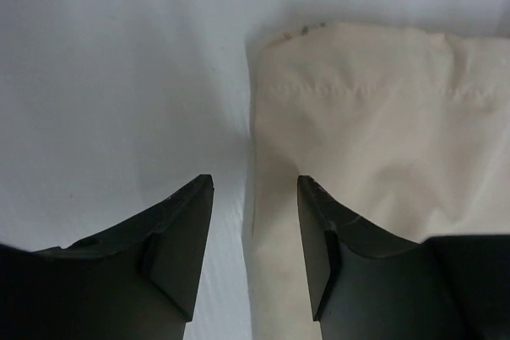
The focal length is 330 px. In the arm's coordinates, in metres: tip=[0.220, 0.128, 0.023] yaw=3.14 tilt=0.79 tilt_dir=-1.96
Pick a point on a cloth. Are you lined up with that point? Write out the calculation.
Cloth: at (414, 124)
Where the gripper would land if it went straight down: (246, 171)
Error right in the picture: about 0.090 m
Error up in the picture: about 0.022 m
Picture right, in the arm's axes = (cos(yaw), sin(yaw)) = (cos(3.14), sin(3.14)) = (-1.000, 0.002)
Picture up, in the arm's axes = (-sin(yaw), cos(yaw)) = (-0.002, -1.000)
Move = error right * picture right + error up * picture up = 0.090 * (-1.000, 0.002) + 0.022 * (-0.002, -1.000) = (-0.090, -0.022) m
Goal = tip + move = (0.220, 0.128) + (-0.090, -0.022) = (0.130, 0.106) m
Distance to move = sqrt((-0.090)^2 + (-0.022)^2) = 0.093 m
Lined up (within 0.02 m)? 0.093 >= 0.02, so no
